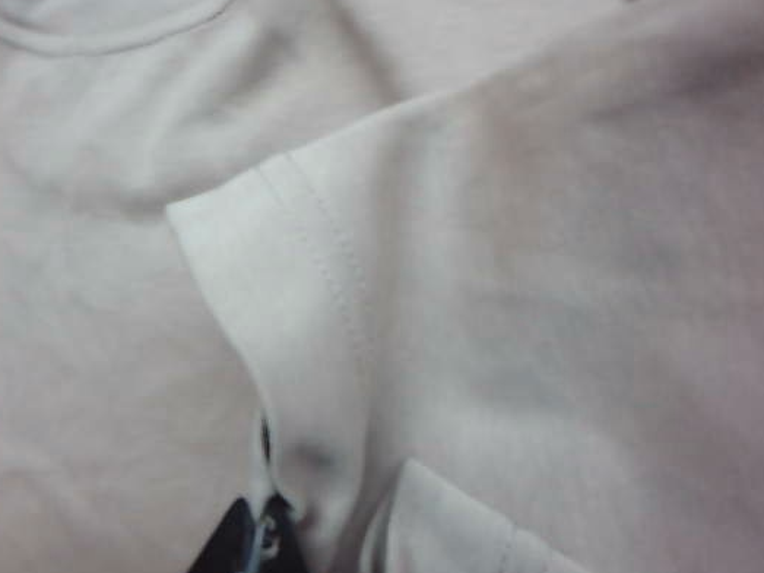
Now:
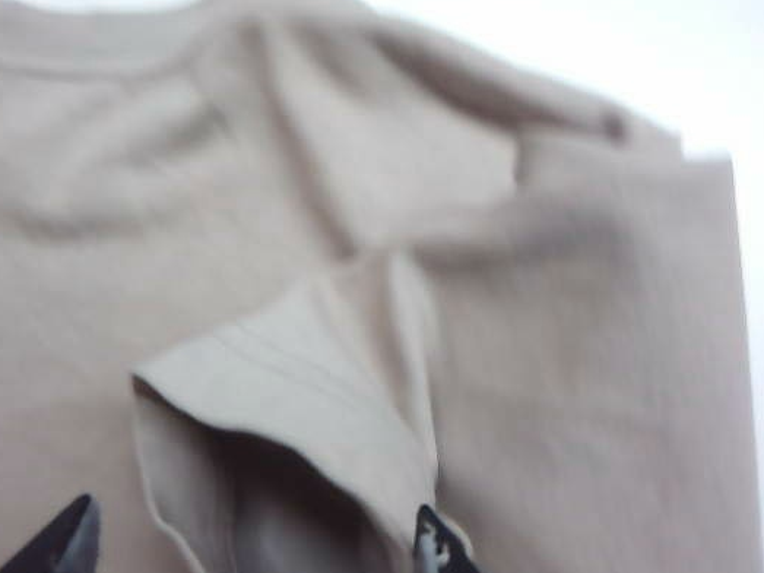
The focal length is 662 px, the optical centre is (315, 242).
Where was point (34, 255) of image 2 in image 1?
[136, 234]
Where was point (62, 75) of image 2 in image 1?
[136, 43]
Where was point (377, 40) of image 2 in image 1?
out of view
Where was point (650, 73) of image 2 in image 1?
out of view
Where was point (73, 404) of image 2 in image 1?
[188, 383]
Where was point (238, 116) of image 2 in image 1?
[302, 32]
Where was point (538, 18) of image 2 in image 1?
out of view
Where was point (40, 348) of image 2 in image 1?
[153, 329]
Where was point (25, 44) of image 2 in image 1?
[103, 23]
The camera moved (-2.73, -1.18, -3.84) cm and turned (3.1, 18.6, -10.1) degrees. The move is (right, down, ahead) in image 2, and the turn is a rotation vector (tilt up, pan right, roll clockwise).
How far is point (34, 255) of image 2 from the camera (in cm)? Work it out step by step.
In image 1: (136, 234)
Lens distortion: small
Corrected for the turn = (136, 234) rotated by (-3.1, -18.6, 10.1) degrees = (-124, 214)
Shift in x = -124 - 34 = -158 px
Pixels from centre = -124 - 315 = -439 px
Depth = (focal length · move right - pixels from centre · move ahead) / shift = (662 · (-2.73) - (-439) · (-3.84)) / (-158) = (-1807.26 - 1685.76) / (-158) = -3493.02 / (-158) = 22.1 cm
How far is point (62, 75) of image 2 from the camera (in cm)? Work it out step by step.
In image 1: (136, 43)
Lens distortion: small
Corrected for the turn = (136, 43) rotated by (-3.1, -18.6, 10.1) degrees = (-77, 3)
Shift in x = -77 - 62 = -139 px
Pixels from centre = -77 - 315 = -392 px
Depth = (focal length · move right - pixels from centre · move ahead) / shift = (662 · (-2.73) - (-392) · (-3.84)) / (-139) = (-1807.26 - 1505.28) / (-139) = -3312.54 / (-139) = 23.8 cm
